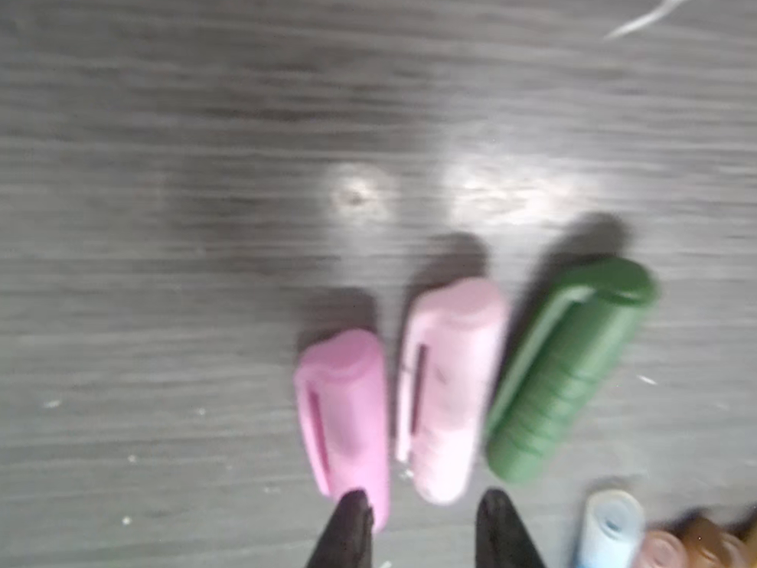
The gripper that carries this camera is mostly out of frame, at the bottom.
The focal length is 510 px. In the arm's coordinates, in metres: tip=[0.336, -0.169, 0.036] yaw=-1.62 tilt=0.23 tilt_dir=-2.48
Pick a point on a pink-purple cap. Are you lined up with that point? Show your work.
Pink-purple cap: at (347, 421)
Going straight down, the gripper lands at: (403, 439)
Gap right in the image ≈ -0.011 m
Gap up in the image ≈ 0.011 m
Image right, in the arm's axes = (cos(yaw), sin(yaw)) = (cos(-1.62), sin(-1.62)) = (-0.049, -0.999)
Image up, in the arm's axes = (-sin(yaw), cos(yaw)) = (0.999, -0.049)
Move = gap right · image right + gap up · image up = -0.011 · (-0.049, -0.999) + 0.011 · (0.999, -0.049) = (0.012, 0.010) m
New position = tip + move = (0.336, -0.169) + (0.012, 0.010) = (0.348, -0.159) m
Length of the move = √(0.012² + 0.010²) = 0.016 m
Lined up (within 0.02 m)? 0.016 < 0.02, so yes
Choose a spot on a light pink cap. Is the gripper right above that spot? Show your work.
Light pink cap: at (446, 388)
Going straight down, the gripper lands at: (403, 439)
Gap right in the image ≈ 0.008 m
Gap up in the image ≈ 0.018 m
Image right, in the arm's axes = (cos(yaw), sin(yaw)) = (cos(-1.62), sin(-1.62)) = (-0.049, -0.999)
Image up, in the arm's axes = (-sin(yaw), cos(yaw)) = (0.999, -0.049)
Move = gap right · image right + gap up · image up = 0.008 · (-0.049, -0.999) + 0.018 · (0.999, -0.049) = (0.018, -0.009) m
New position = tip + move = (0.336, -0.169) + (0.018, -0.009) = (0.354, -0.178) m
Length of the move = √(0.018² + (-0.009)²) = 0.02012 m
Lined up (within 0.02 m)? 0.02012 ≥ 0.02, so no
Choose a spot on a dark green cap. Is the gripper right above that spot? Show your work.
Dark green cap: at (565, 365)
Going straight down, the gripper lands at: (403, 439)
Gap right in the image ≈ 0.031 m
Gap up in the image ≈ 0.020 m
Image right, in the arm's axes = (cos(yaw), sin(yaw)) = (cos(-1.62), sin(-1.62)) = (-0.049, -0.999)
Image up, in the arm's axes = (-sin(yaw), cos(yaw)) = (0.999, -0.049)
Move = gap right · image right + gap up · image up = 0.031 · (-0.049, -0.999) + 0.020 · (0.999, -0.049) = (0.018, -0.032) m
New position = tip + move = (0.336, -0.169) + (0.018, -0.032) = (0.354, -0.201) m
Length of the move = √(0.018² + (-0.032)²) = 0.037 m
Lined up (within 0.02 m)? 0.037 ≥ 0.02, so no
